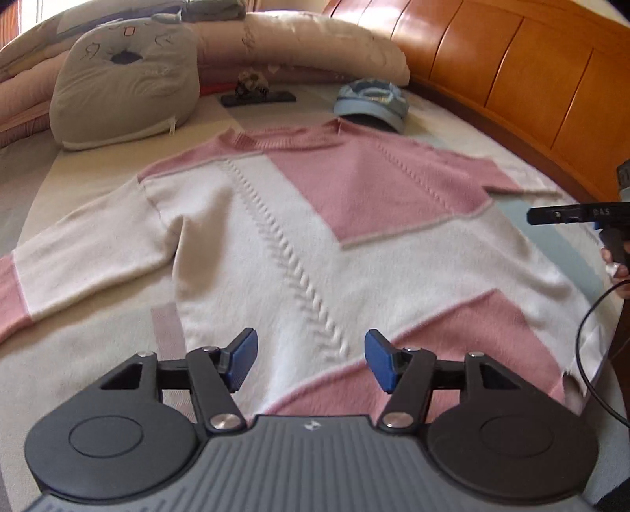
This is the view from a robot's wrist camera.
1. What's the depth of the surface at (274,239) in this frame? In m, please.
Its depth is about 0.26 meters.
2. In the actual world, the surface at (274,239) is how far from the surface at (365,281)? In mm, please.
I get 89 millimeters.
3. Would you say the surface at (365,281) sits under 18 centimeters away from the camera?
No
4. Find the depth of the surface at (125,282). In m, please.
Somewhere near 0.21 meters.
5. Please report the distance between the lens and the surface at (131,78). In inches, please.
That's 14 inches.
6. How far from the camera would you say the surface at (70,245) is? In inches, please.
Depth: 9 inches.
